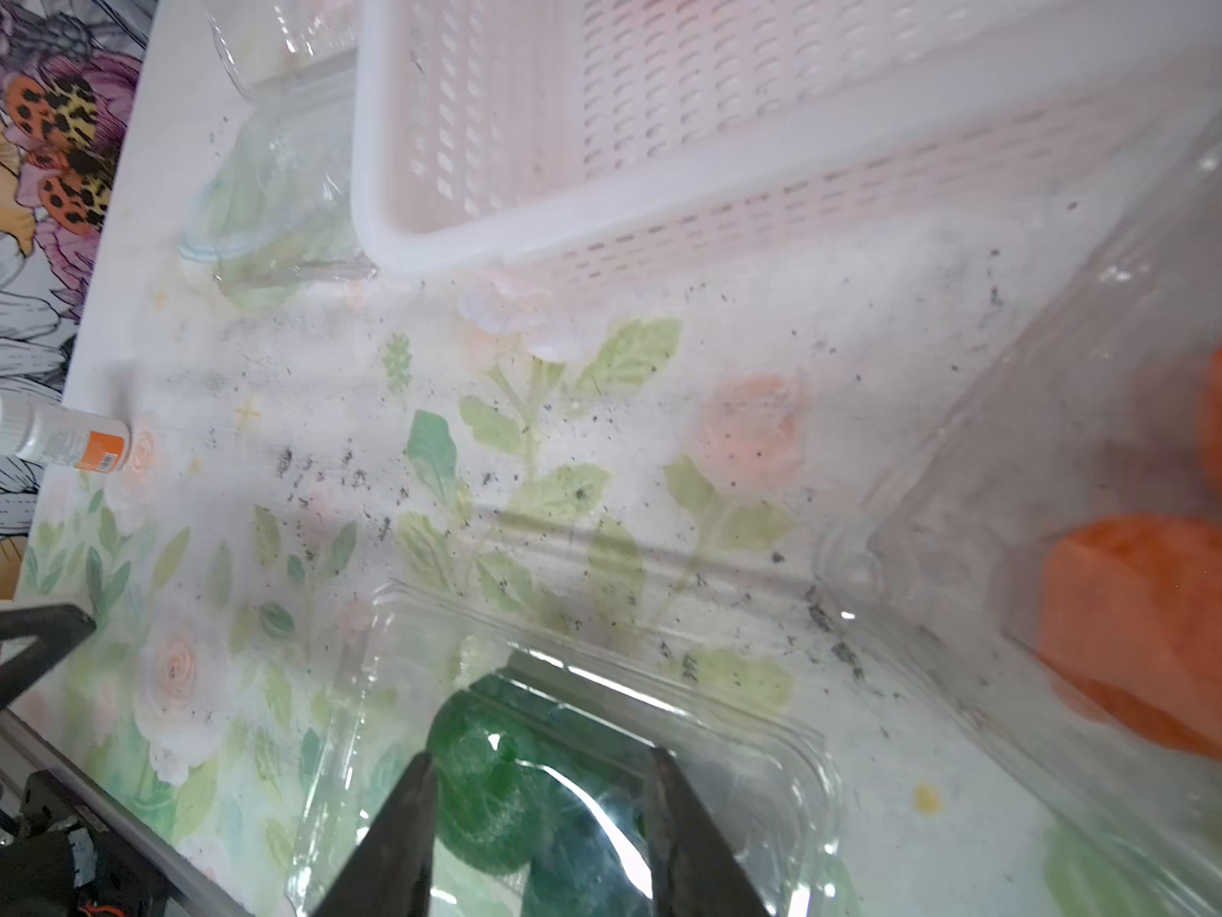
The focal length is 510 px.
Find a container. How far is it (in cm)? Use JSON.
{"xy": [586, 141], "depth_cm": 25.7}
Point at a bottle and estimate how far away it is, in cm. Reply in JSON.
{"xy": [37, 431], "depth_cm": 37.6}
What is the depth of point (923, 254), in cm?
18.7
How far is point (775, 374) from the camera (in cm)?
20.4
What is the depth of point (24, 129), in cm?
51.7
